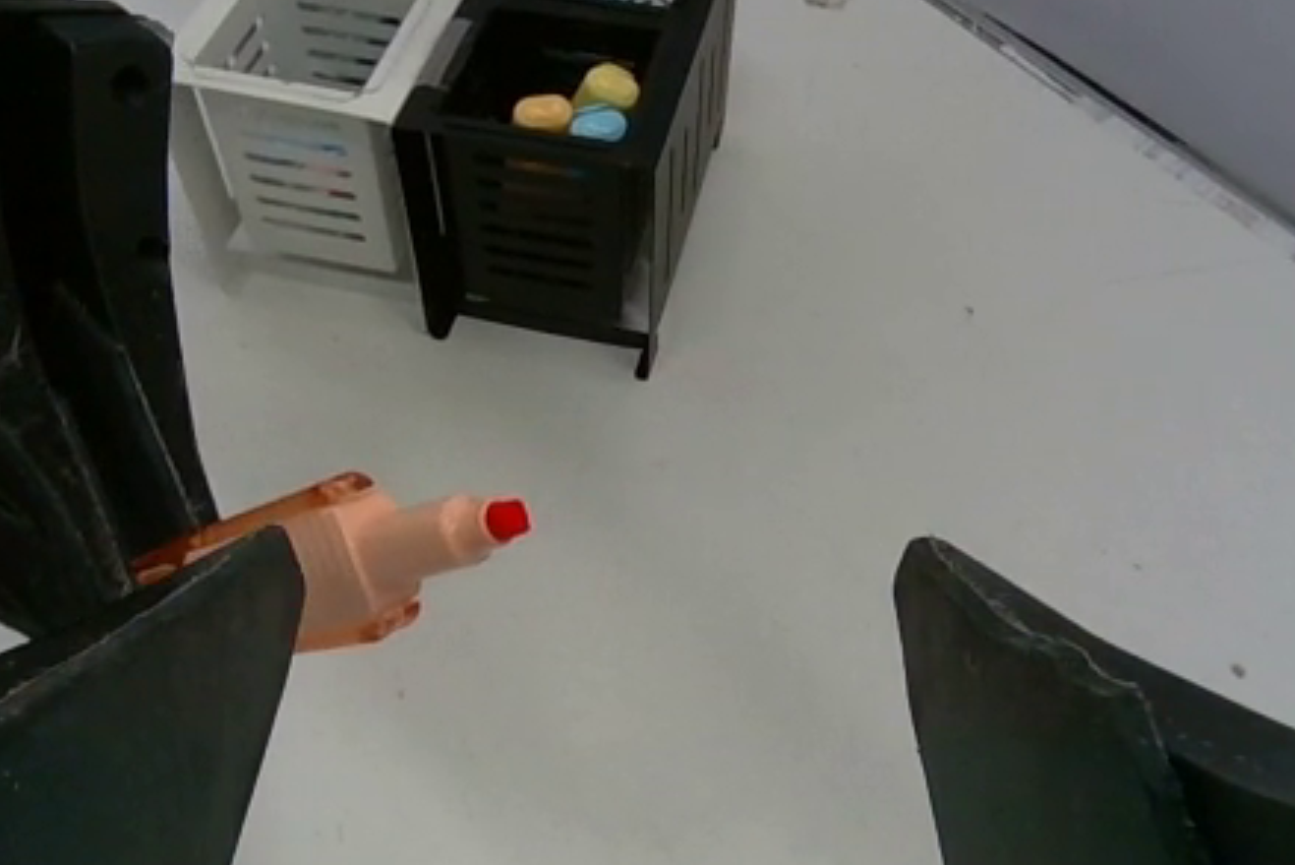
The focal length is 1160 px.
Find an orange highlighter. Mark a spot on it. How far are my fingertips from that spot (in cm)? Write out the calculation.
Where the fingertips would meet: at (594, 565), depth ~ 14.9 cm
Orange highlighter: at (370, 550), depth ~ 17.4 cm
Ahead = object depth - fingertip depth = 17.4 - 14.9 = 2.5 cm
Right of the fingertips ~ -3.5 cm
Down from the fingertips ~ 0.1 cm
Distance = sqrt(ahead**2 + right**2 + down**2) = sqrt(2.5**2 + (-3.5)**2 + 0.1**2) = 4.3 cm
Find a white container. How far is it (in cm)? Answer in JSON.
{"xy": [311, 42], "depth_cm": 54.3}
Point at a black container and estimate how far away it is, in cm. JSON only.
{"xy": [556, 234], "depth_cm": 49.6}
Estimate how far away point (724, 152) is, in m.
0.643
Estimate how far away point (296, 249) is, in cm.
55.5
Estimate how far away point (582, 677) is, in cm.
45.9
